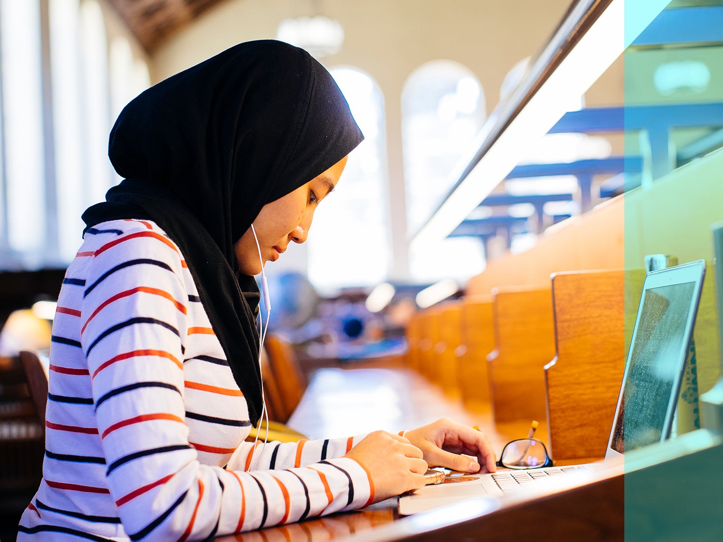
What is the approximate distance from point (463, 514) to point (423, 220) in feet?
8.15

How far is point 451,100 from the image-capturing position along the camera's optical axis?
10992 millimetres

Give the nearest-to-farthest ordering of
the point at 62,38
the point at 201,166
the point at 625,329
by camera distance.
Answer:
the point at 201,166 → the point at 625,329 → the point at 62,38

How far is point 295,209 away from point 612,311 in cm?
61

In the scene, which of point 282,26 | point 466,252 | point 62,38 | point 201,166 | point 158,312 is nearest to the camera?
point 158,312

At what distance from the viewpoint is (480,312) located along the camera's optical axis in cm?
204

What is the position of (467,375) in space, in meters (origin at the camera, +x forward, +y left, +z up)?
(2.13, -0.35, -0.34)

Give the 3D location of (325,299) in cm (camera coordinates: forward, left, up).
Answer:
(948, 53, -42)

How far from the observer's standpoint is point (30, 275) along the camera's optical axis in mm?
5477

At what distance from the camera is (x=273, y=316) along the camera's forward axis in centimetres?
891

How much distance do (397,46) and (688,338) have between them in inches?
428

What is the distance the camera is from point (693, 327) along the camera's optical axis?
691 millimetres

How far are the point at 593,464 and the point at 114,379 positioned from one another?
1.45 feet

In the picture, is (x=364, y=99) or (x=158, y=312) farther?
(x=364, y=99)

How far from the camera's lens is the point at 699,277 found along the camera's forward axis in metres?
0.72

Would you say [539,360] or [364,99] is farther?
[364,99]

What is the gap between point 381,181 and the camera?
10797mm

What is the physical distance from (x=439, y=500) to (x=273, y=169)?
46cm

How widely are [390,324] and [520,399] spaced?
671cm

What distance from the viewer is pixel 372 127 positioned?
10828 mm

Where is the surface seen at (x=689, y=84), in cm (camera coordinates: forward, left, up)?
(220, -111, 63)

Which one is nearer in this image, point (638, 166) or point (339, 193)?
point (638, 166)

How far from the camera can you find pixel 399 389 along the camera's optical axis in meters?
2.81
